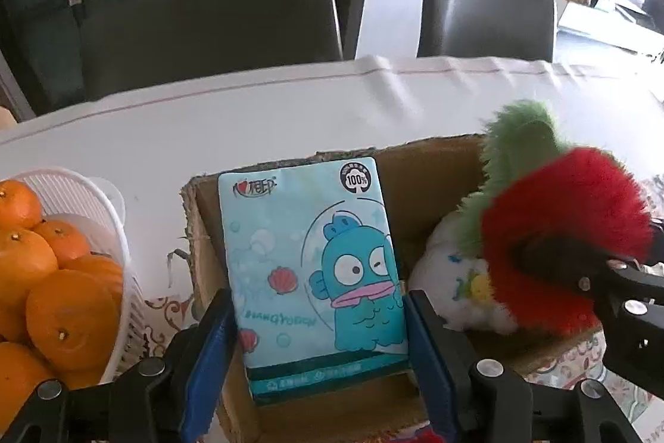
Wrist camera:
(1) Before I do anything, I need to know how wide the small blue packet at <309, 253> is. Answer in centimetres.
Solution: The small blue packet at <309, 253>: about 4.9 centimetres.
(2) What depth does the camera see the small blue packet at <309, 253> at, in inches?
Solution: 4.1 inches from the camera.
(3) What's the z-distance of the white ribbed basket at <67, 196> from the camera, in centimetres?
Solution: Estimated at 28.9 centimetres.
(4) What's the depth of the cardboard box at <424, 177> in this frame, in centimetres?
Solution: I'd estimate 24.4 centimetres.
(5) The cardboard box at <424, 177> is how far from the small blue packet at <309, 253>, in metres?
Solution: Roughly 0.161 metres in a straight line.
